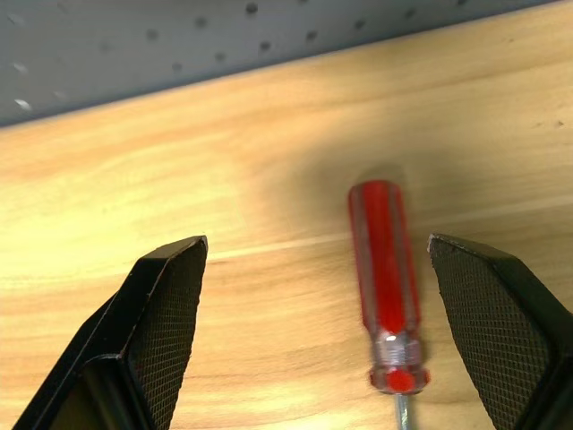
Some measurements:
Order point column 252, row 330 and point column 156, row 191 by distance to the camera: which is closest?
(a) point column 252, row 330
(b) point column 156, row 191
(a) point column 252, row 330
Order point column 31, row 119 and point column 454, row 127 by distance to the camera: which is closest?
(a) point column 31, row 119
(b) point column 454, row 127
(b) point column 454, row 127
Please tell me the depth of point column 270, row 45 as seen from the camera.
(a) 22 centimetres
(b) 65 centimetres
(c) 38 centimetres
(a) 22 centimetres
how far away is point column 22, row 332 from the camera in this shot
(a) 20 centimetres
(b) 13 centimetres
(a) 20 centimetres
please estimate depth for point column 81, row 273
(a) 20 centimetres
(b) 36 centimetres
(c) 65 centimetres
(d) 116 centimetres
(a) 20 centimetres
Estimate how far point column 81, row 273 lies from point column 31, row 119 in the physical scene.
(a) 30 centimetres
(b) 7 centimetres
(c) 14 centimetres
(c) 14 centimetres
